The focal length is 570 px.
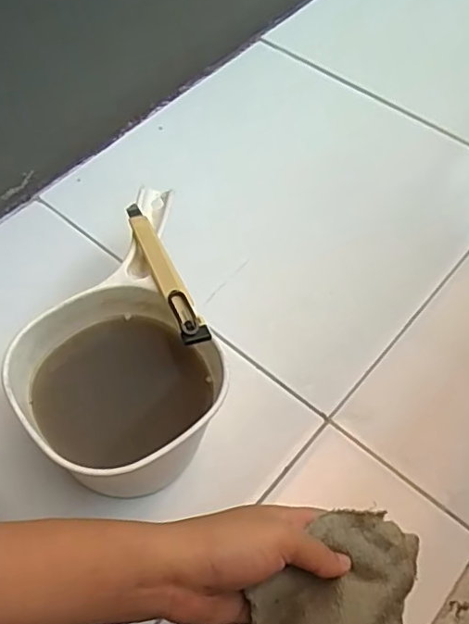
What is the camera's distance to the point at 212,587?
28.7 centimetres

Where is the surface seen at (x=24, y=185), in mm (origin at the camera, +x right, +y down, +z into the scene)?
(-232, -139, 619)

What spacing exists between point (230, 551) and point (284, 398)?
0.792 feet

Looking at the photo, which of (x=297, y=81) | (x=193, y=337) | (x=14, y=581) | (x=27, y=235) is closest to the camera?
(x=14, y=581)

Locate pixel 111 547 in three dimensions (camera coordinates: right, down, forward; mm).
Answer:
(-63, 121, 286)

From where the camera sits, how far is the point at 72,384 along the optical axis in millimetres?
487

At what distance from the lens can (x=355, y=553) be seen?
0.333m

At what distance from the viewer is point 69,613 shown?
0.280 metres

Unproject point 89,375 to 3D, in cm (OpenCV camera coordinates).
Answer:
(-12.6, 5.5, 48.5)

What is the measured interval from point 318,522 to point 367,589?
43 millimetres

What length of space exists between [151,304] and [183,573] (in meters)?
0.221

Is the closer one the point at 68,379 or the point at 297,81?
the point at 68,379

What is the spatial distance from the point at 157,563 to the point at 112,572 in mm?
23

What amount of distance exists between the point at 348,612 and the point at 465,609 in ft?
0.616

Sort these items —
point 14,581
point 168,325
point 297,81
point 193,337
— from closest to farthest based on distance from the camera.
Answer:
point 14,581
point 193,337
point 168,325
point 297,81

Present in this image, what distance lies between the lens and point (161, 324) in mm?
468

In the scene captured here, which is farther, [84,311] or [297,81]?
[297,81]

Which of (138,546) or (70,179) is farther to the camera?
(70,179)

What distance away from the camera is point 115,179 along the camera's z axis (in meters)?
0.699

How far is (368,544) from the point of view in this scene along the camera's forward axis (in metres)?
0.340

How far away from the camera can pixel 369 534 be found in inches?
13.68

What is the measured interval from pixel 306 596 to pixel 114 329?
9.81 inches

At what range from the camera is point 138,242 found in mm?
463
